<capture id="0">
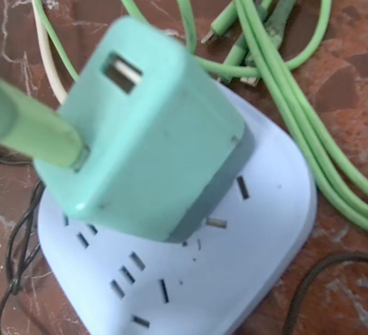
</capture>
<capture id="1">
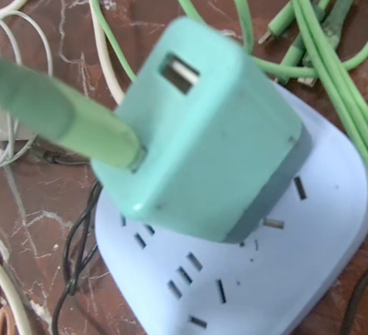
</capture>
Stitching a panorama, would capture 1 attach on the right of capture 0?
No.
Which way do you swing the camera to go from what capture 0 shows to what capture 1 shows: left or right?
Left.
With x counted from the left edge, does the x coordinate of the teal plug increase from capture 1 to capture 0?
No.
